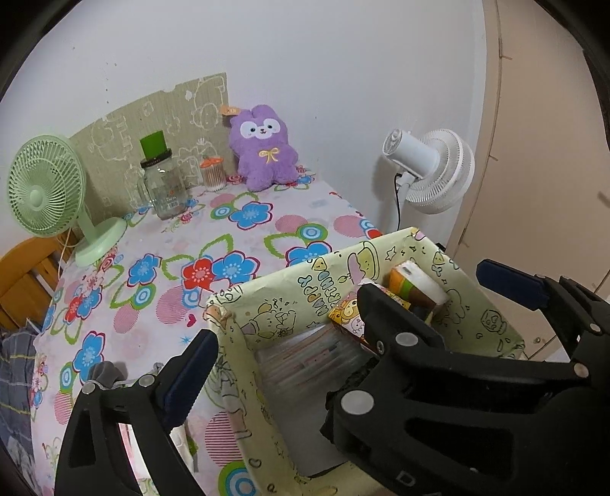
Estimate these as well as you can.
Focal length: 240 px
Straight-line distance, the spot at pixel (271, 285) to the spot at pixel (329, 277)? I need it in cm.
5.0cm
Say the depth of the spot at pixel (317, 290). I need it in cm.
19.1cm
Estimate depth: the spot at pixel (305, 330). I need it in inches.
8.6in
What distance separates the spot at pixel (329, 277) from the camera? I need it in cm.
19.1cm
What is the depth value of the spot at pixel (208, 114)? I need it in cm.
44.5cm
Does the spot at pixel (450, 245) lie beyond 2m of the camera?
nope
